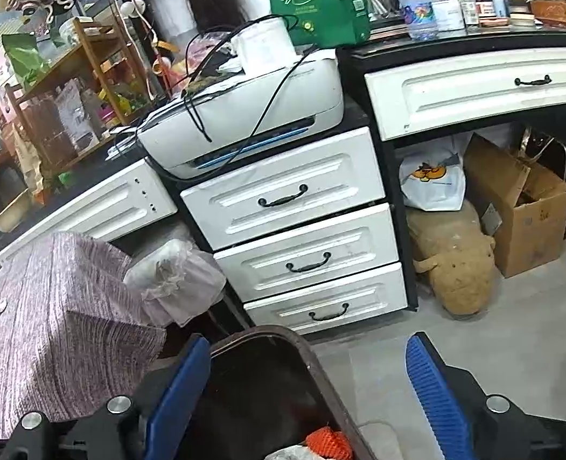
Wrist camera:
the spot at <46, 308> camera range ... 29.1 cm
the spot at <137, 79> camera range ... 87.8 cm
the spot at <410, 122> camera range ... 62.2 cm
